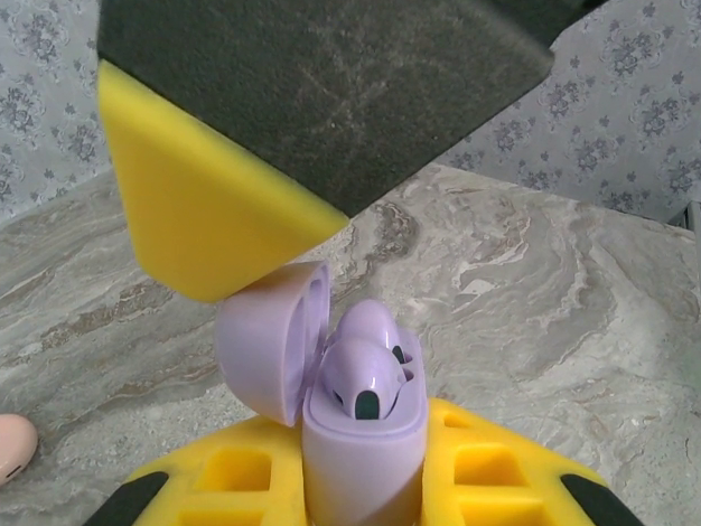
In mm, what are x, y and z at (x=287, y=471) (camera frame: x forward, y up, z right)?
(60, -29, -9)

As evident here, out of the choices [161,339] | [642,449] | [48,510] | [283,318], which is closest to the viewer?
[283,318]

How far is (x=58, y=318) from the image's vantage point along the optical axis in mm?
389

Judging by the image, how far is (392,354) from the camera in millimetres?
69

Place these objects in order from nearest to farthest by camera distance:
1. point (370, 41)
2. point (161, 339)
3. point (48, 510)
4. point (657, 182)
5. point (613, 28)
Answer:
point (370, 41)
point (48, 510)
point (161, 339)
point (613, 28)
point (657, 182)

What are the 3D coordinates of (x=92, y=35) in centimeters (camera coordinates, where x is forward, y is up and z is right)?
(55.1, 28.9, -32.8)

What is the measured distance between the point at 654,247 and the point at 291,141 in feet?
1.87

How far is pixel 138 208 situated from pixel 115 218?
0.51 m

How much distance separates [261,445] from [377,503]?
1.9 cm

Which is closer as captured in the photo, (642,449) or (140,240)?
(140,240)

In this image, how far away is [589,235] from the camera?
1.678 feet

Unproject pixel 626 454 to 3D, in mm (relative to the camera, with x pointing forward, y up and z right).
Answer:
(310, -136, 196)

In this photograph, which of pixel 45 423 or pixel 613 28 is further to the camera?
pixel 613 28

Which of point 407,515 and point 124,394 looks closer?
point 407,515

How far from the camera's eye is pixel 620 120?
55.6cm

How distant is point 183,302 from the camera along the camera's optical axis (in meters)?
0.41

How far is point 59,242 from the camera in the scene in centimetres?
47.2

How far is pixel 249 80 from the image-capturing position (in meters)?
0.05

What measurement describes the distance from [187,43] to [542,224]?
0.54 m

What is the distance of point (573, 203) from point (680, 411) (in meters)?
0.30

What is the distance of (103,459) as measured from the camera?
0.970 feet

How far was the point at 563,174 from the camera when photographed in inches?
24.78

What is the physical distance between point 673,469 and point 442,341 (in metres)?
0.18
